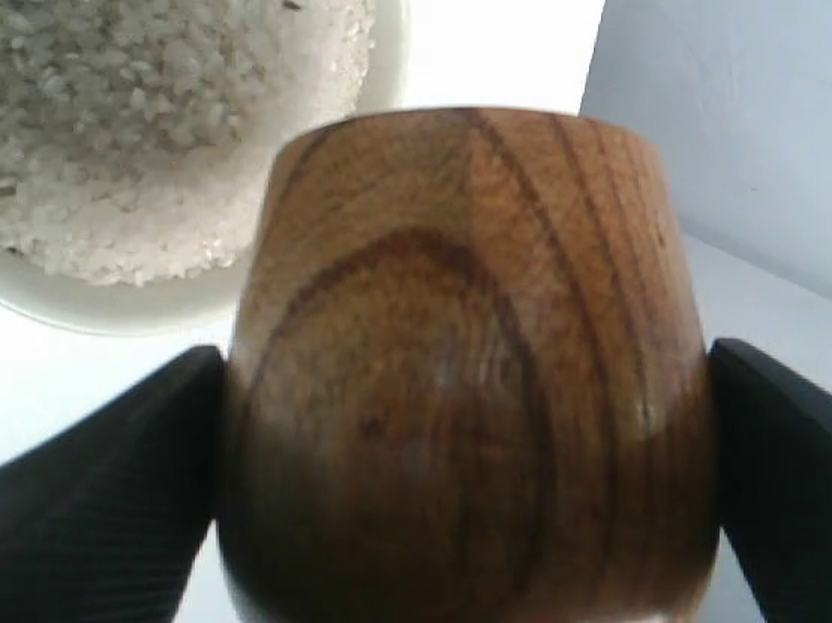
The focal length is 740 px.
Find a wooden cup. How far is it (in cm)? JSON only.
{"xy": [466, 439], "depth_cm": 7.9}
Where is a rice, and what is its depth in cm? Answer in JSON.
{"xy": [164, 42], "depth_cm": 16.2}
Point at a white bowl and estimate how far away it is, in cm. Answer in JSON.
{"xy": [63, 301], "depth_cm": 15.8}
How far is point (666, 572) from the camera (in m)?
0.086
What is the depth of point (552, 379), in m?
0.081
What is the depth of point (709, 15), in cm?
55.2
